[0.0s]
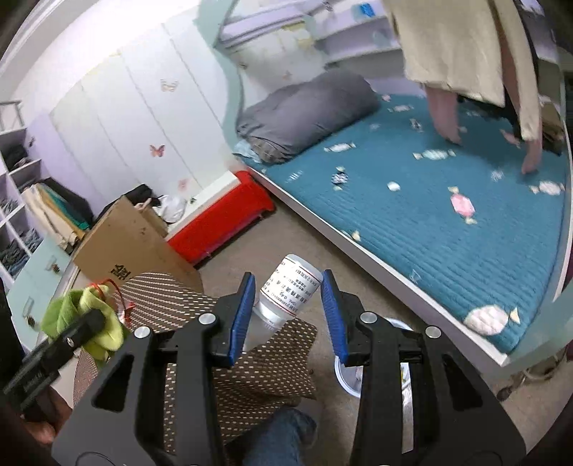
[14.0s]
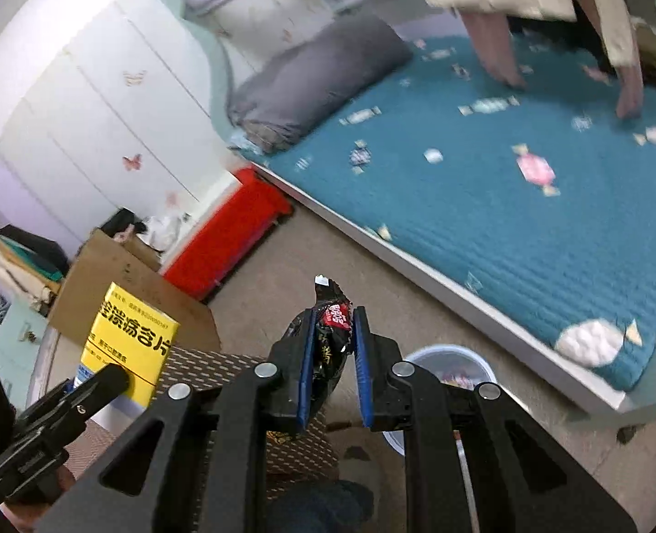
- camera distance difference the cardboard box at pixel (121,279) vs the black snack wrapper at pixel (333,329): 86.5 cm
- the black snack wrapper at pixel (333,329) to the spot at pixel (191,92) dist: 175.6 cm
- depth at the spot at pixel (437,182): 55.7 cm
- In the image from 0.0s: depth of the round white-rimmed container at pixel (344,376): 50.5 cm
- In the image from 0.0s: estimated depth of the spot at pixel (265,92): 160.6 cm
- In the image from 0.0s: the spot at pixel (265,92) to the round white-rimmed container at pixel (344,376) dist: 190.6 cm
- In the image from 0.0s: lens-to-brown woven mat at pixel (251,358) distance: 29.1 cm
